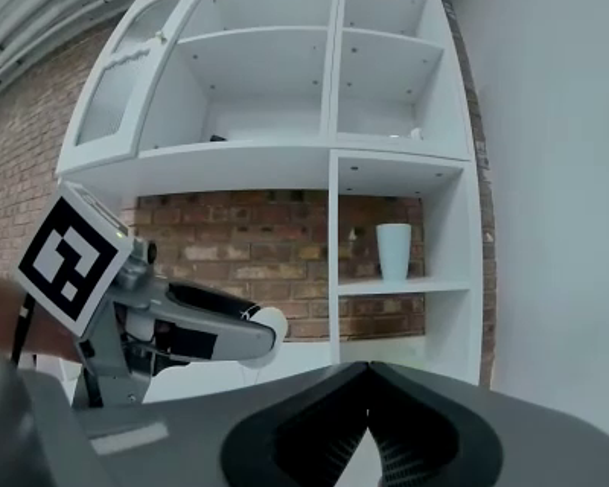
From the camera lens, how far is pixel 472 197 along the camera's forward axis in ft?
1.19

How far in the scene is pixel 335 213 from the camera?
393 mm

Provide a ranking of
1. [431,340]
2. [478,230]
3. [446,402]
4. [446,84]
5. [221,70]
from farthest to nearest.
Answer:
1. [221,70]
2. [431,340]
3. [446,84]
4. [478,230]
5. [446,402]

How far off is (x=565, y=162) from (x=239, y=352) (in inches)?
31.02

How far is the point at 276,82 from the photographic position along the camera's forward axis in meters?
0.63

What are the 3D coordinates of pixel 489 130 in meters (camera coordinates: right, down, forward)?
(0.674, -0.461, 0.644)

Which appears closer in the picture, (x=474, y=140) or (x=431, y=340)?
(x=431, y=340)

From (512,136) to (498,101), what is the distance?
17.4cm

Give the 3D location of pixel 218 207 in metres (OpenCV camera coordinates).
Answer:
(-0.274, -0.112, 0.746)

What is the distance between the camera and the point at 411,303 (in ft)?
2.15

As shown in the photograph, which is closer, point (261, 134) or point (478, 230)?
point (478, 230)

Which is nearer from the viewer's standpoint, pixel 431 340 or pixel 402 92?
pixel 431 340

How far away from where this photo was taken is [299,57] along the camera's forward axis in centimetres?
52.7

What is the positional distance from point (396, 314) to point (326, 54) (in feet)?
2.38

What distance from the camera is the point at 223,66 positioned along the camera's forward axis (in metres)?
0.57

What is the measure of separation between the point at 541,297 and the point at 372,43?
0.84 metres

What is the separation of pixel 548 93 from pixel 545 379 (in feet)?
2.84

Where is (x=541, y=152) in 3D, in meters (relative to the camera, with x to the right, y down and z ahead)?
(0.661, -0.289, 0.416)

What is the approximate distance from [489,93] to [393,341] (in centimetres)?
99.8

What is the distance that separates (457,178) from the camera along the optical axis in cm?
39.7

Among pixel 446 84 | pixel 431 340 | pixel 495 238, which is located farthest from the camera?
pixel 495 238

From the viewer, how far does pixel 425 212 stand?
0.56 meters

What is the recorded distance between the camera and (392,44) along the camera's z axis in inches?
17.19
